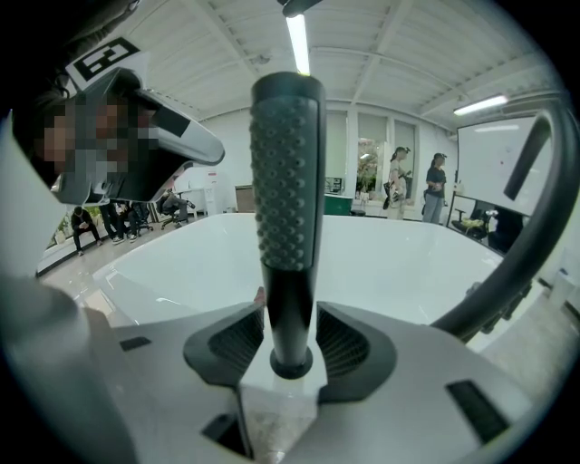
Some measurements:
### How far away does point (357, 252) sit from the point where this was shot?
Roughly 683 millimetres

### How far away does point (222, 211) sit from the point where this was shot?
Roughly 3281 millimetres

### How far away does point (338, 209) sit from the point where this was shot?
Roughly 2442 millimetres

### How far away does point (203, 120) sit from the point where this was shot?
Roughly 2572 millimetres

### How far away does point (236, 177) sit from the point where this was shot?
Roughly 3072 millimetres

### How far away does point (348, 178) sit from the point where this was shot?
Roughly 2851 millimetres

